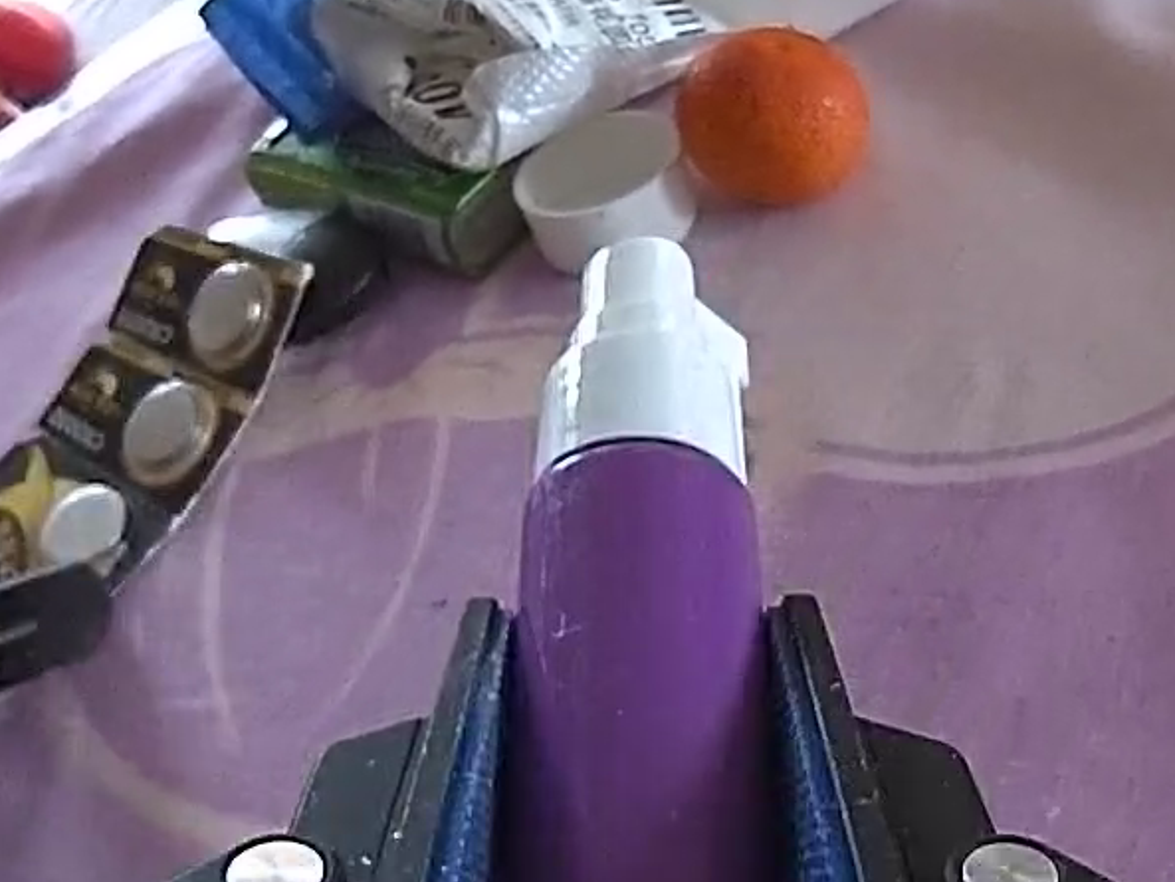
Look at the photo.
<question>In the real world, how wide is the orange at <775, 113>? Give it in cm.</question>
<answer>3.7 cm.</answer>
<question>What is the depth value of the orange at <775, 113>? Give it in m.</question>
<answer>0.230 m.</answer>
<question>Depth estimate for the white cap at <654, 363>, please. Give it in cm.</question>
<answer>12.9 cm.</answer>
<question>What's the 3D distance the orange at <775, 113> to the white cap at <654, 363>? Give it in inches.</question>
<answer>4.5 in.</answer>
